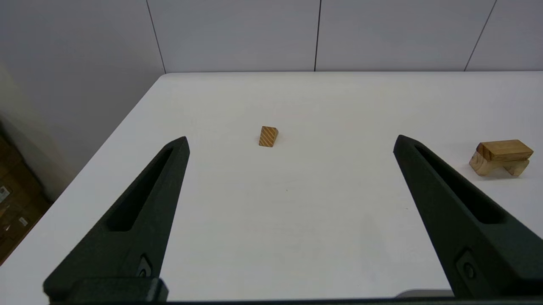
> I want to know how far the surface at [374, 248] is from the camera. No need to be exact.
About 32 centimetres.
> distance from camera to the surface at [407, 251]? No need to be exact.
About 31 centimetres.
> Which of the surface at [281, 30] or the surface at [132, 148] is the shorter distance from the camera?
The surface at [132, 148].
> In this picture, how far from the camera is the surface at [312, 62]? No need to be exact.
About 71 centimetres.
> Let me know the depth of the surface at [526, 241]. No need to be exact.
About 7 centimetres.
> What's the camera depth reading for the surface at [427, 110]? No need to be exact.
About 56 centimetres.
